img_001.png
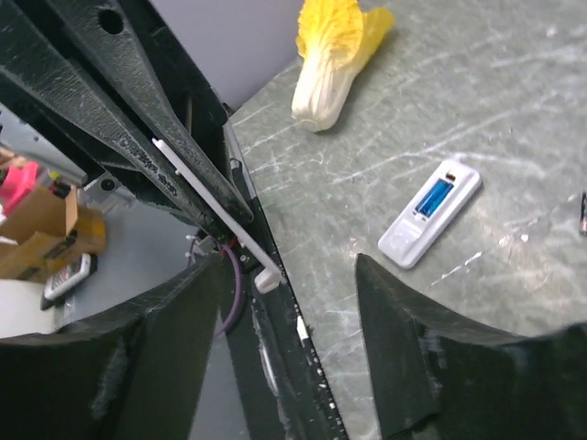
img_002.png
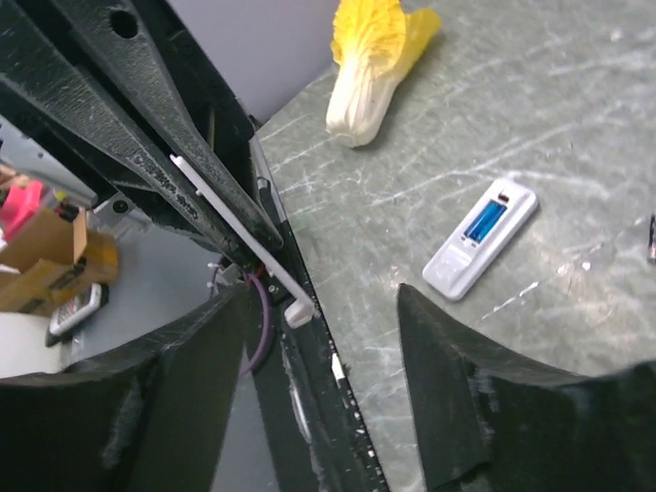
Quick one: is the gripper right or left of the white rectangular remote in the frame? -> left
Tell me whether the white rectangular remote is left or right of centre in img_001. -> right
